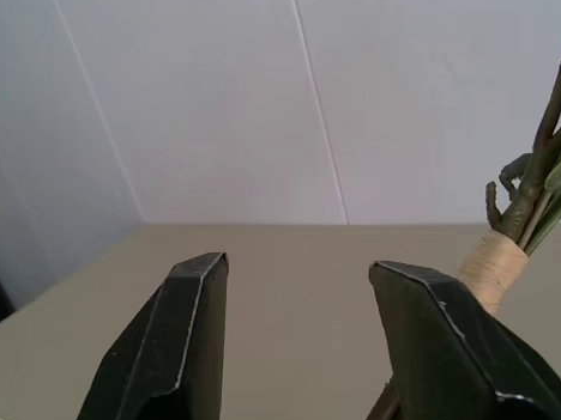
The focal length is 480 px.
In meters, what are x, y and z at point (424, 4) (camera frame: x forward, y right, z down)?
(0.492, 0.146, -0.208)

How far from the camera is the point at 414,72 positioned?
526 millimetres

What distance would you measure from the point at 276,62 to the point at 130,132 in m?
0.315

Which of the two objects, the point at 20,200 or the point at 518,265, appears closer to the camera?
the point at 518,265

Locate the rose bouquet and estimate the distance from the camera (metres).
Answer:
[552,154], 0.113 metres

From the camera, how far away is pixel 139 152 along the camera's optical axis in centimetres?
80.4

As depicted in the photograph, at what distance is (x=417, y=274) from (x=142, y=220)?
831 millimetres

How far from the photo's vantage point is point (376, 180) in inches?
23.90

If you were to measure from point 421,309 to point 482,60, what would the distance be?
473 mm

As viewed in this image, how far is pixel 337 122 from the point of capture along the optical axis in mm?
602

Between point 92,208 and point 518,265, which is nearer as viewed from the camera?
point 518,265

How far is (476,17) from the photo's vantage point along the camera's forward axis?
472mm

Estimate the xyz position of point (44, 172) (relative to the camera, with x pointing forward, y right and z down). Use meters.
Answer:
(0.918, -0.464, -0.074)

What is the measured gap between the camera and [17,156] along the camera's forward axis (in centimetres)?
92.8

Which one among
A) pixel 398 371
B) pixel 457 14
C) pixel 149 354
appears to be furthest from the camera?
pixel 457 14

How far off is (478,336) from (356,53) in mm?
526

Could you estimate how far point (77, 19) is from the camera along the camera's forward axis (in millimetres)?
743

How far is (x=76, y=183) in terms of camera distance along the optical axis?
0.896m
